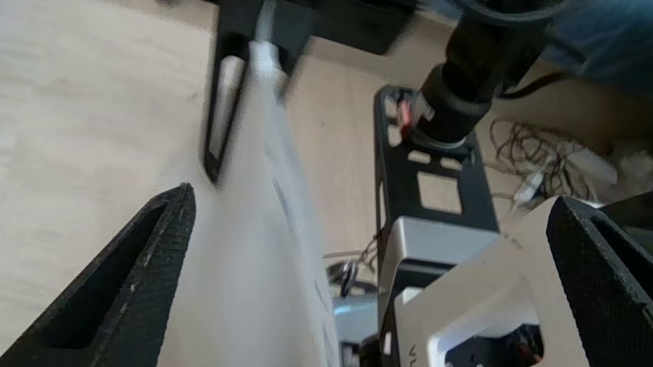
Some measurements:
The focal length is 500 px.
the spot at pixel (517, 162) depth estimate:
1.708 metres.
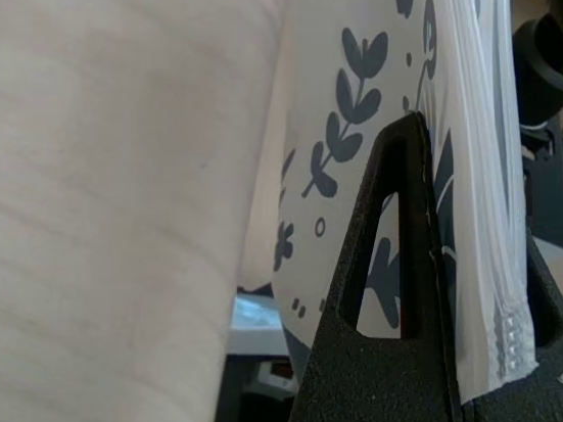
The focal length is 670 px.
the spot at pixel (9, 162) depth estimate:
0.240 metres.
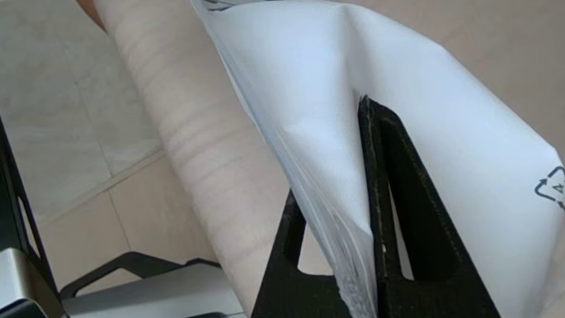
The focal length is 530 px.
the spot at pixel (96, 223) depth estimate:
1.228 metres.
